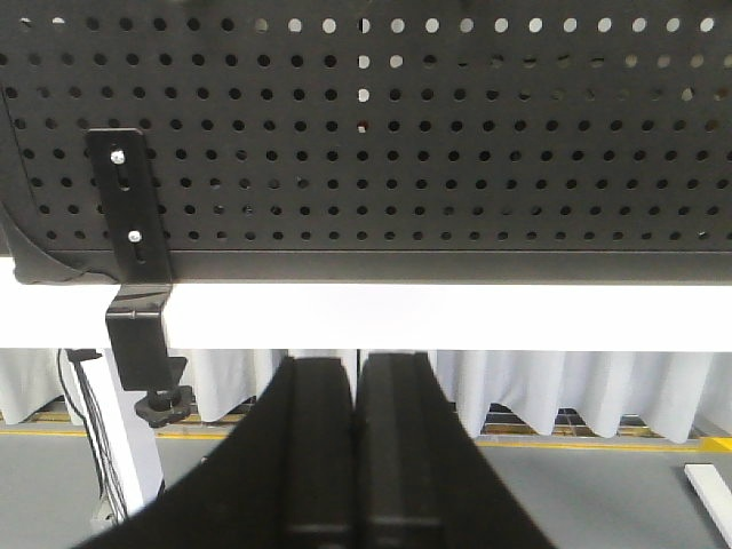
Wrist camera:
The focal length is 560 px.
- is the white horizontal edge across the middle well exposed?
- no, it's blown out to pure white
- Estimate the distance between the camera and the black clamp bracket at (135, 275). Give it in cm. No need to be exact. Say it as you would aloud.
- Thirty-three centimetres.
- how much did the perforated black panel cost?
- can't tell from a photo
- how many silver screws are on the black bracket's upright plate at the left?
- two
